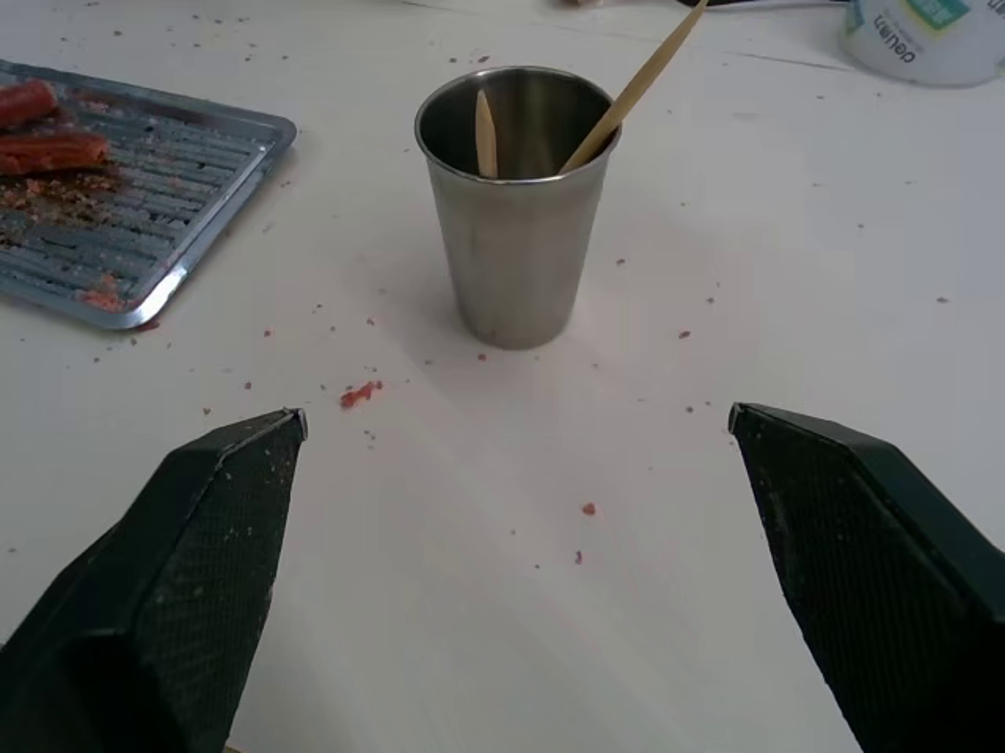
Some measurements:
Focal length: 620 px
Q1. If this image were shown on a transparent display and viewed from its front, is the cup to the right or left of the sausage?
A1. right

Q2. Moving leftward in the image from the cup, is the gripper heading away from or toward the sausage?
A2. toward

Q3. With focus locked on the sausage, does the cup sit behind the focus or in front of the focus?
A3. in front of the focus

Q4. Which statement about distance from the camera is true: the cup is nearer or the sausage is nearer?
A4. the cup is nearer

